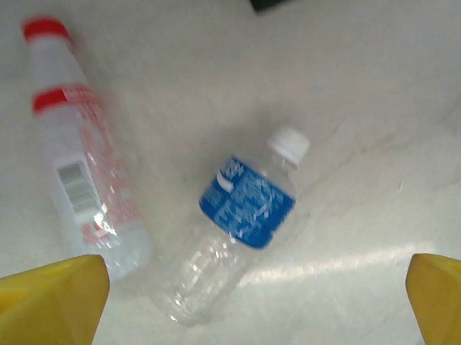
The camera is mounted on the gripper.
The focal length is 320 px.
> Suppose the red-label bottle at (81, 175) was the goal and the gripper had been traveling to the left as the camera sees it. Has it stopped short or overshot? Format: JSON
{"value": "stopped short"}
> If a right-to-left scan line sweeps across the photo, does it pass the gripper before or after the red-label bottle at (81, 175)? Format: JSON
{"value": "before"}
